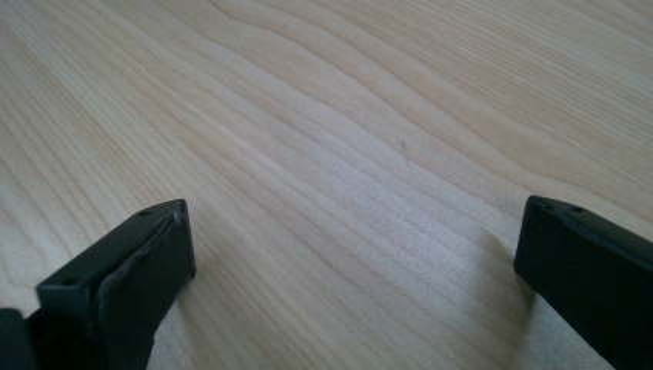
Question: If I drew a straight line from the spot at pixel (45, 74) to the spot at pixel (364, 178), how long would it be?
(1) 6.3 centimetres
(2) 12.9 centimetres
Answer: 2

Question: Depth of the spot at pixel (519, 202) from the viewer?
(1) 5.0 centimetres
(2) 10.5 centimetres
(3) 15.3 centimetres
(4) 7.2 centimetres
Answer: 2

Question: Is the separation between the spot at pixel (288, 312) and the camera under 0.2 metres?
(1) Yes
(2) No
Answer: 1

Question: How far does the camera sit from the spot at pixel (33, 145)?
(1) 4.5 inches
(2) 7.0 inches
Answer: 1

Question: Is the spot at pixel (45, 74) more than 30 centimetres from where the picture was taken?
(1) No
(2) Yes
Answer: 1

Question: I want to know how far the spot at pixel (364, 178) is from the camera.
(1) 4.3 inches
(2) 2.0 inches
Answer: 1

